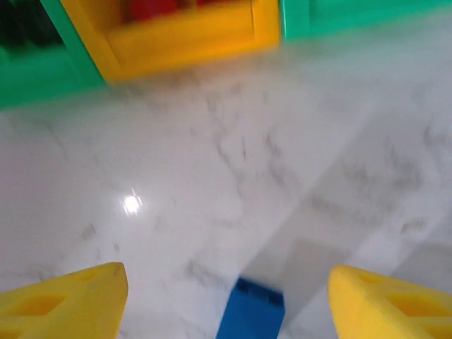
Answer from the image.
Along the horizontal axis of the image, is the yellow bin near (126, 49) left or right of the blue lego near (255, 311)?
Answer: left
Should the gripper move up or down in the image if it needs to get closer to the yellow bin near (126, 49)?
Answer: up
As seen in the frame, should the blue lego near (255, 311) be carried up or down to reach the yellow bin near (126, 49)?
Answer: up
